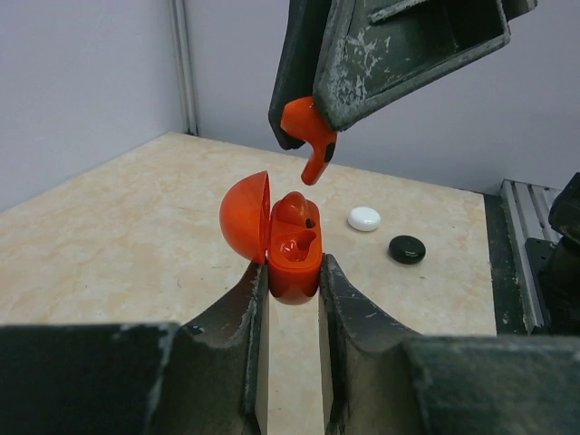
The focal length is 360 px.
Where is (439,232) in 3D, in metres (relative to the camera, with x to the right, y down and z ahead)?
(0.223, 0.022, 0.542)

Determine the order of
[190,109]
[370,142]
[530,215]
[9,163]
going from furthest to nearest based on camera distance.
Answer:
[190,109] → [370,142] → [530,215] → [9,163]

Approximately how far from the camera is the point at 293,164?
0.725 meters

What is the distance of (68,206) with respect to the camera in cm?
56.2

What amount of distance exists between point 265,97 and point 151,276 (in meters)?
0.511

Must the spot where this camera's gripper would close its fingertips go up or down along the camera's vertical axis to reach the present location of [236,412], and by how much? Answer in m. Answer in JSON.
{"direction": "down", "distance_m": 0.018}

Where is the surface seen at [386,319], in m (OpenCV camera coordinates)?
(0.024, 0.026, 0.091)

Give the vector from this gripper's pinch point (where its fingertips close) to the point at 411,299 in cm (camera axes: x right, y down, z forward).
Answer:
(14.0, 7.8, 27.4)

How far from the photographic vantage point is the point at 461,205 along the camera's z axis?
614 mm

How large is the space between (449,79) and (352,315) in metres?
0.670

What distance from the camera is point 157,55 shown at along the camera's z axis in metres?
0.757

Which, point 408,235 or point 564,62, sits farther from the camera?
point 564,62

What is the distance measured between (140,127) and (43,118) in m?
0.213

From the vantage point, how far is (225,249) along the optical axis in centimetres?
48.7

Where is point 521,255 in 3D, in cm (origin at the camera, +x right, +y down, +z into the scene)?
(32.0, 5.2, 49.5)

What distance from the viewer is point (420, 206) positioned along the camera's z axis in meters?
0.606

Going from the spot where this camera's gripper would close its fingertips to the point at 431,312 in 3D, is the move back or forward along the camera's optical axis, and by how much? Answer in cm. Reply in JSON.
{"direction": "forward", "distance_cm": 25.9}

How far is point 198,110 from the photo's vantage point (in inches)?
34.73

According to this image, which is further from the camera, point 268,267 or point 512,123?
point 512,123

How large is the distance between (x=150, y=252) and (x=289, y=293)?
0.396m

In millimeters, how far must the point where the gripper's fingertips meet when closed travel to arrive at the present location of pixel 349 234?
388

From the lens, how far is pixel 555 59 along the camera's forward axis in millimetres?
572

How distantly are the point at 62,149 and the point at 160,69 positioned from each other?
0.946 feet

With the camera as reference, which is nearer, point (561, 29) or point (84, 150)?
point (561, 29)

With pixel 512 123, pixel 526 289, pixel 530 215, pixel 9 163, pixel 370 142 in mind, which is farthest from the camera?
pixel 370 142

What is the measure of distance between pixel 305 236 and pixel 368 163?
0.673 m

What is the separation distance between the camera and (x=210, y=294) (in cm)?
41.7
